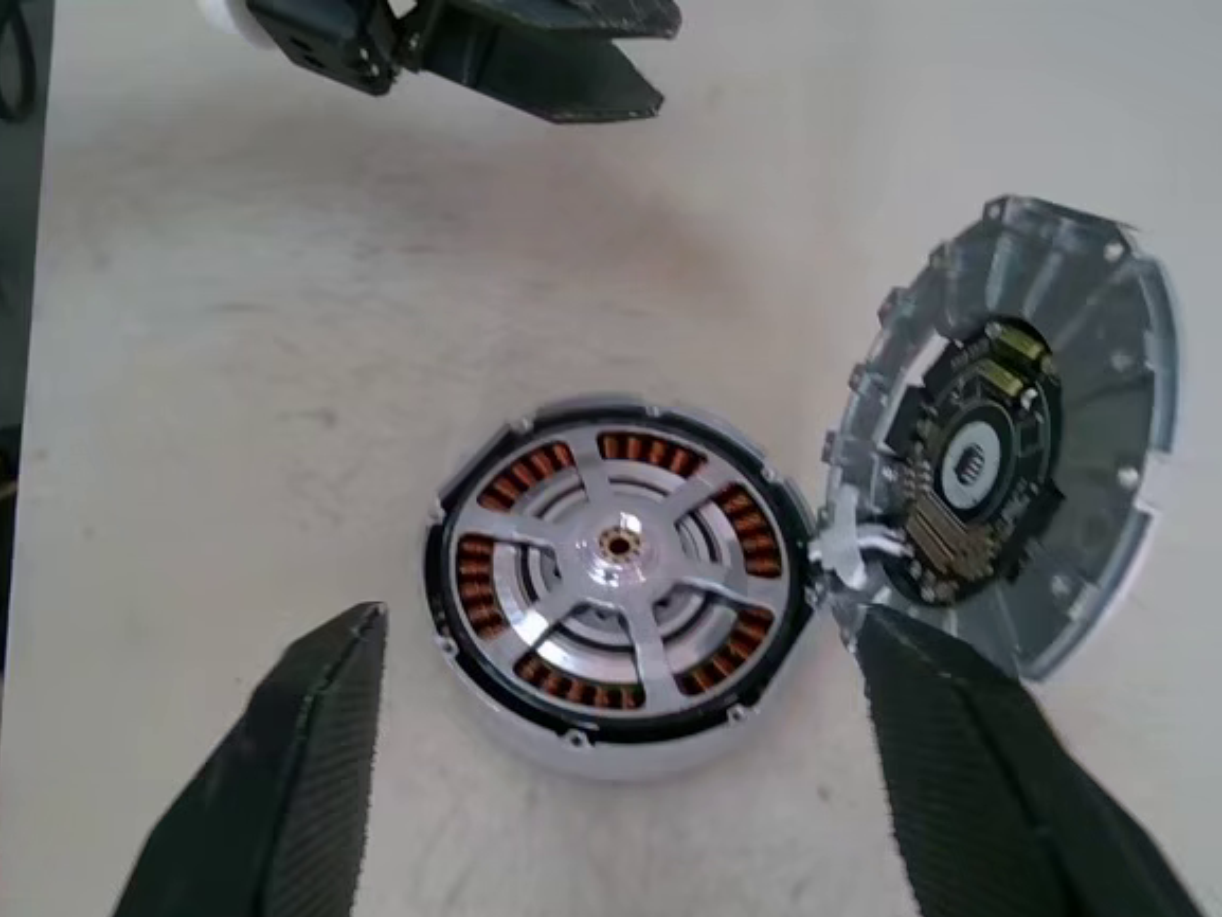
Operator: need distance the spoked rotor to the lid
No need to be exact.
Robot: About 8 cm, straight-line.
Operator: Determine the physical width of the round grey motor housing. No need to be exact.
Robot: 9 cm or so.
Operator: How much distance separates the camera from the spoked rotor? No need to be exact.
Robot: About 19 cm from the camera.
